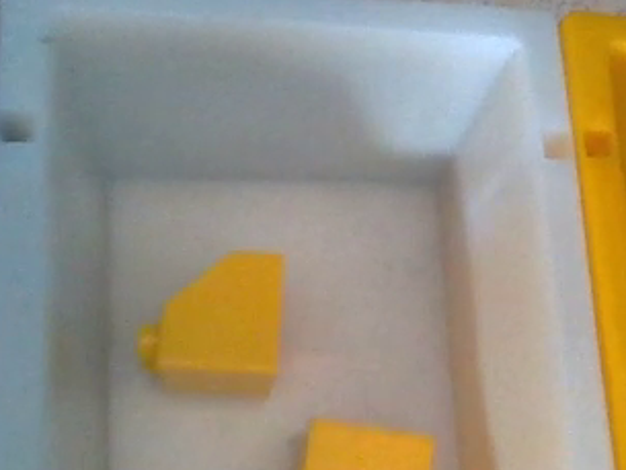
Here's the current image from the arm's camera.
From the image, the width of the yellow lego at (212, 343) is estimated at 30 mm.
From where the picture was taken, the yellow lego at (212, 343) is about 196 mm away.
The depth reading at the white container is 204 mm.
